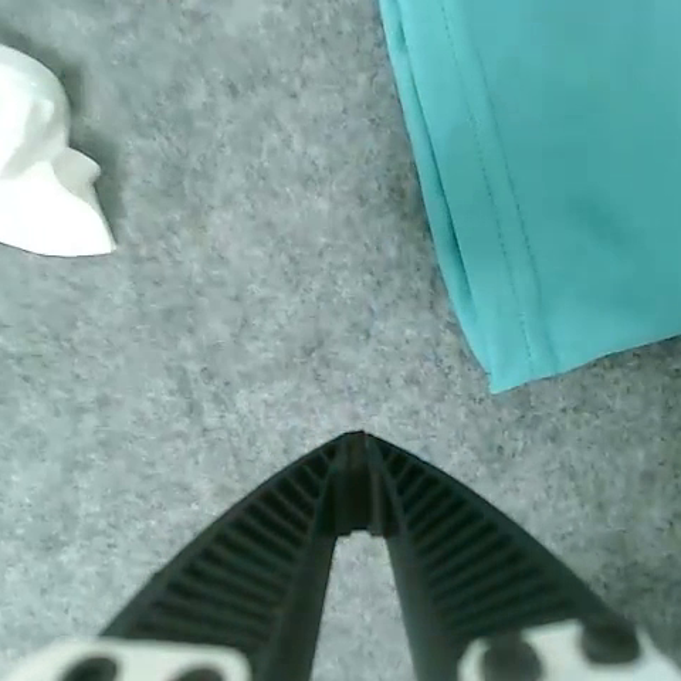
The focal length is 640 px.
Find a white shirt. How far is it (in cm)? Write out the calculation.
Location: (21, 170)
Opposite edges: (33, 58), (33, 251)
Size in the image = 251 − 58 = 193 px
Real size ≈ 5.4 cm
Distance = focal length × real size / size in the image = 640 × 5.4 / 193 = 17.9 cm
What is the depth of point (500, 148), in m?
0.18
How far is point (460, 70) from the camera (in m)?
0.18
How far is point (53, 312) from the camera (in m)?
0.20
